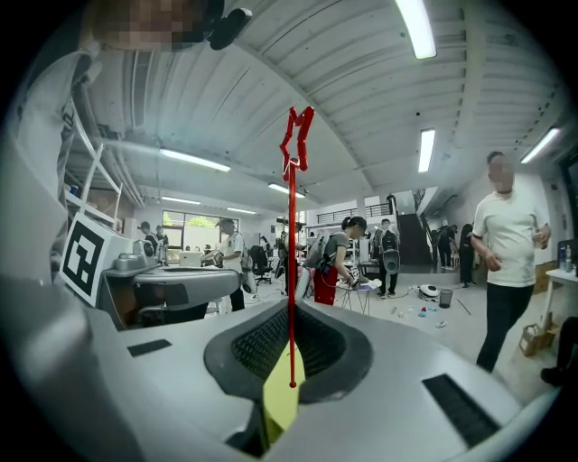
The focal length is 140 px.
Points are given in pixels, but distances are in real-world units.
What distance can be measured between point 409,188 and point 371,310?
3798 millimetres

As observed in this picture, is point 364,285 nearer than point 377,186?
Yes

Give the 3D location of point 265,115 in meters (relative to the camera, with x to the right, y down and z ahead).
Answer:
(-0.375, -1.753, 1.678)

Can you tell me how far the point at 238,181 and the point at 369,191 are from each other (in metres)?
4.147

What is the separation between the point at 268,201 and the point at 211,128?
11.540 feet

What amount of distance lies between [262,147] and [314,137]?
101.8 centimetres

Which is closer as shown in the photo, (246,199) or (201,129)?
(201,129)

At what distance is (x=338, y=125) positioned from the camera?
1854 mm

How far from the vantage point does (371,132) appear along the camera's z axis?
74.03 inches

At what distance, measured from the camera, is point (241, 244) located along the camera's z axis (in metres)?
2.076

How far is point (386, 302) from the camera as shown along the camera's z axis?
2.306 meters

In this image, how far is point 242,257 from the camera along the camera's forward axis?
2.144 m

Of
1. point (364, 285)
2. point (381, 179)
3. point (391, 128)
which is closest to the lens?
point (364, 285)

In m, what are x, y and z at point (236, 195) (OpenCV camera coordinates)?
(-1.899, -1.287, 4.482)

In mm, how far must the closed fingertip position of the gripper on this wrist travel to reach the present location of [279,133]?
2643

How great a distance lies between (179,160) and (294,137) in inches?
102.17

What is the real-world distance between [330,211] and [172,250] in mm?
7394

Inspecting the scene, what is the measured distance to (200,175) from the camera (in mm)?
3116

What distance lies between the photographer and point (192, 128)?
167.3cm

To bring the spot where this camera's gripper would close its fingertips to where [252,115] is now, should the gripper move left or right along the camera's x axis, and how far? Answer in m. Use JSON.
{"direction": "left", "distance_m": 0.569}

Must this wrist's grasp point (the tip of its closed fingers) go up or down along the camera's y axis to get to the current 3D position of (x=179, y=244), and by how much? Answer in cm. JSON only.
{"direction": "down", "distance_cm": 46.1}

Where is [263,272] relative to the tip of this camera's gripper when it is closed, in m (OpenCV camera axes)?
(-0.864, 1.201, 4.073)

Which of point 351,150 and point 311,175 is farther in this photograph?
point 311,175

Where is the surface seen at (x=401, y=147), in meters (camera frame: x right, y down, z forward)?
(2.254, -1.735, 2.075)

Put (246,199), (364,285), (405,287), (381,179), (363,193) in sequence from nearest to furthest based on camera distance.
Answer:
(364,285), (405,287), (381,179), (363,193), (246,199)

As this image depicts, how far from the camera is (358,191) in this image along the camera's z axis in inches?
170.97

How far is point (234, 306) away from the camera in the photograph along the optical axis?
2035 mm
